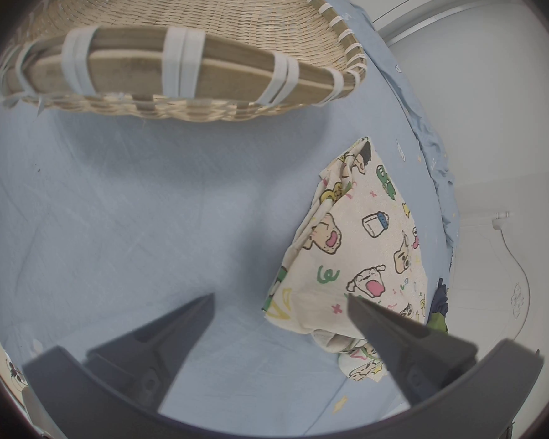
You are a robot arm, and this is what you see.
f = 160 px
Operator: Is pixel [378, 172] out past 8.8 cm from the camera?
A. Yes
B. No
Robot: A. Yes
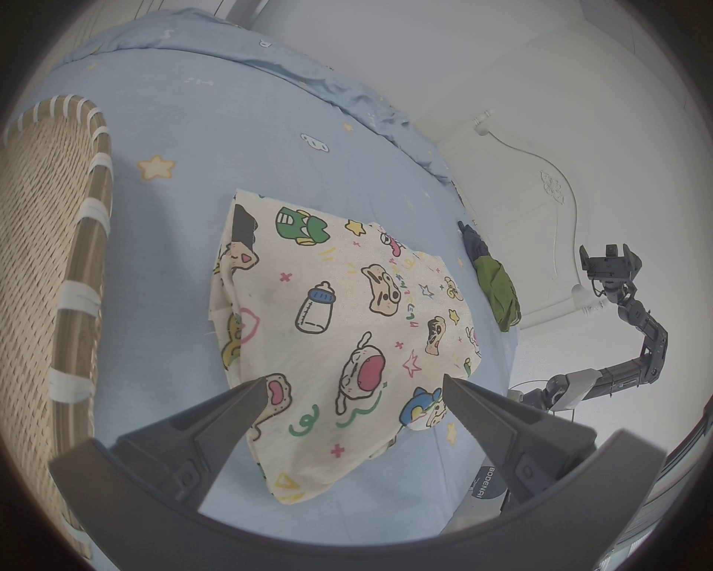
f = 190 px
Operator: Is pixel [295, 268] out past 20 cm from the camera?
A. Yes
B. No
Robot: B. No
